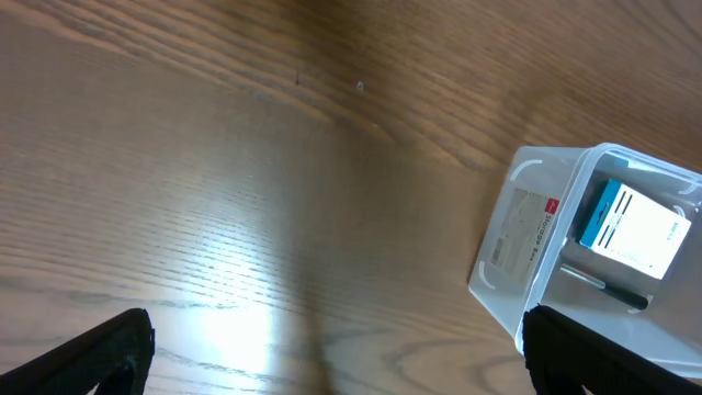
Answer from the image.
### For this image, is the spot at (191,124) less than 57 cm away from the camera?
Yes.

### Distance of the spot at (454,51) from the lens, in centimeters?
Roughly 32.3 cm.

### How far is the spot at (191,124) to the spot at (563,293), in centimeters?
Roughly 43.9 cm.

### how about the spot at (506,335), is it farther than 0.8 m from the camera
No.

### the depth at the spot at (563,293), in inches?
Roughly 16.6 in.

